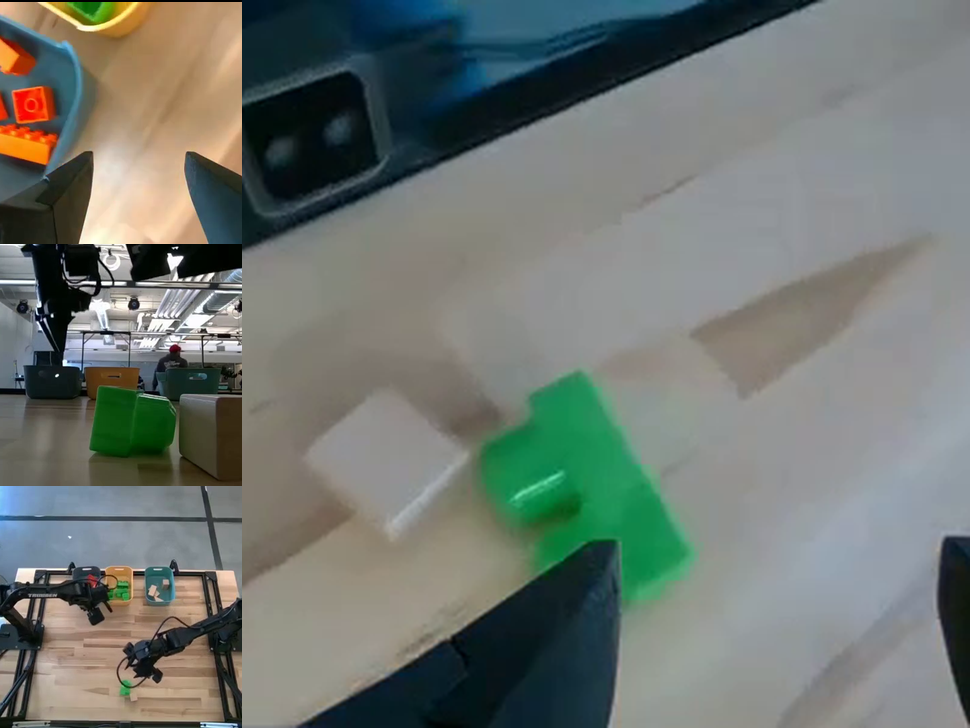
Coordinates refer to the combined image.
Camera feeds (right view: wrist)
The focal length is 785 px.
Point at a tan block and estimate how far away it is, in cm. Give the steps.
Location: (390, 461)
Opposite edges: (345, 417), (434, 502)
Size in pixels = √((434 - 345)² + (502 - 417)²) = 123 px
Actual size ≈ 3.3 cm
Distance = focal length · actual size / size in pixels = 785 · 3.3 / 123 = 21.1 cm
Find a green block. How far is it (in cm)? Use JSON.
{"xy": [584, 492], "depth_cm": 21.6}
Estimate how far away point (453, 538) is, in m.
0.229
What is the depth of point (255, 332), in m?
0.237
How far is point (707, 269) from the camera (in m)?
0.288
